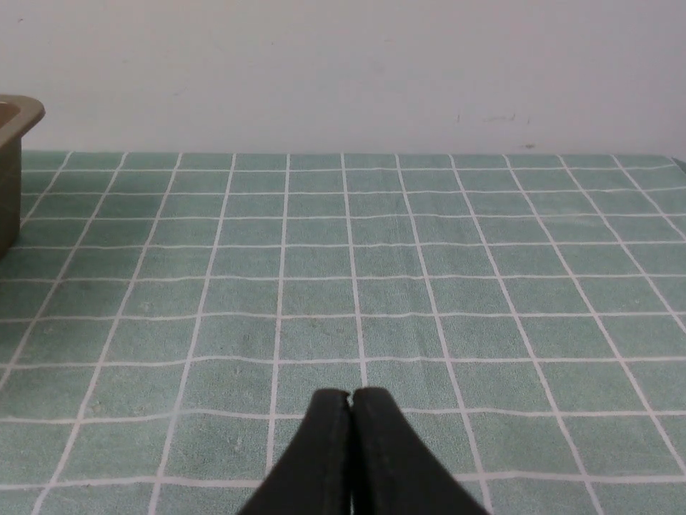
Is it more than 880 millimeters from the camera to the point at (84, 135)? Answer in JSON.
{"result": false}
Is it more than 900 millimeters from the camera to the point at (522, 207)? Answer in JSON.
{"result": false}
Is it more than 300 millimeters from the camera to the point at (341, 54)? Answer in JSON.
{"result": true}
